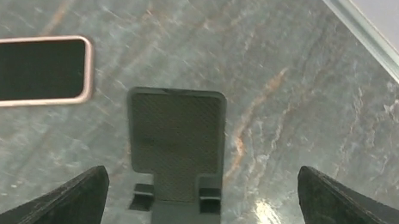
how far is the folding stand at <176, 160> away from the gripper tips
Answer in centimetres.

approximately 9.9 centimetres

